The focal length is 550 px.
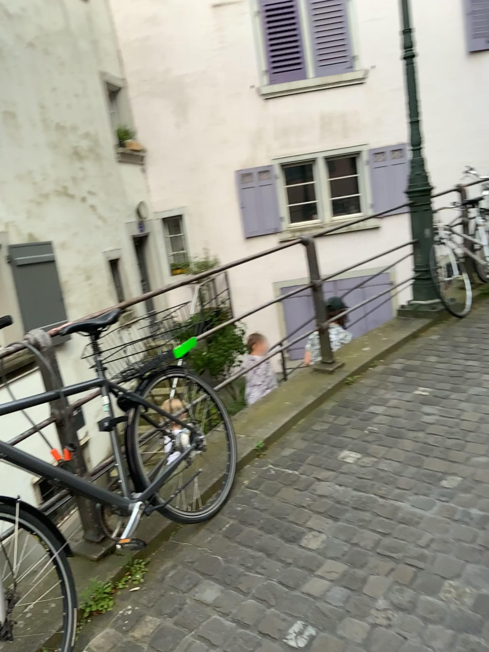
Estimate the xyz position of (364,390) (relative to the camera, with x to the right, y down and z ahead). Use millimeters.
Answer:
(756, 417, 3475)

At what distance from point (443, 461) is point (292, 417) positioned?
3.01 feet

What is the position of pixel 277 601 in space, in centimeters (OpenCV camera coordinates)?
(11, 97, 191)

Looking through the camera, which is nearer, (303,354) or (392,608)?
(392,608)

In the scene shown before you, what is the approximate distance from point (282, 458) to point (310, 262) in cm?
140

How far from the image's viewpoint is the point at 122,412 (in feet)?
7.38

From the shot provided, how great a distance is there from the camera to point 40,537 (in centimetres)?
180

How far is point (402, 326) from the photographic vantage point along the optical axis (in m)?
4.47

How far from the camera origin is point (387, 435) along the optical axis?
2891mm

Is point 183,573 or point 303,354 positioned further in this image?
point 303,354

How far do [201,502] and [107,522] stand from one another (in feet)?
1.46

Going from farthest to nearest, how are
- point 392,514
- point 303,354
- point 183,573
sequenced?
point 303,354
point 392,514
point 183,573

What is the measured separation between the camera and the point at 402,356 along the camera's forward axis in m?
3.89

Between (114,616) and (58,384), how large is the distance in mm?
860

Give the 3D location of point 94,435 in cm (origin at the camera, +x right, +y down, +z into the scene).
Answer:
(-63, 46, 227)

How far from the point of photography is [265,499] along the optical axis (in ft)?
8.20

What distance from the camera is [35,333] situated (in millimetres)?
2123

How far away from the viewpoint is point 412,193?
14.6ft

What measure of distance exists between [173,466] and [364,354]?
6.73 feet

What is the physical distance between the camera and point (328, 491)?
249 centimetres

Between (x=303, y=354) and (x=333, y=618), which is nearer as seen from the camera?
(x=333, y=618)

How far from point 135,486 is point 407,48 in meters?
3.87

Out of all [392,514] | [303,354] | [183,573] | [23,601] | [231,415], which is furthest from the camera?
[303,354]
